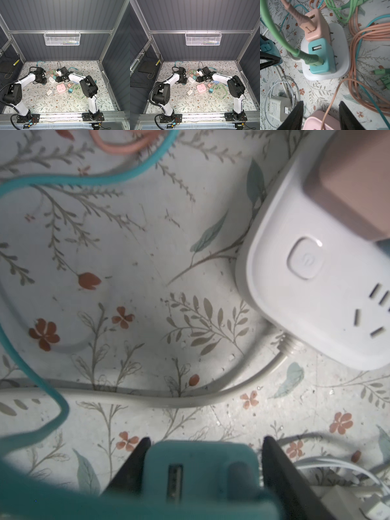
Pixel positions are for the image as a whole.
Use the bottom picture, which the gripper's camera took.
* **the separate teal plug at (x=198, y=471) horizontal offset from tool tip:** Left by 0.2 centimetres
* **the separate teal plug at (x=198, y=471) depth:** 7.2 centimetres
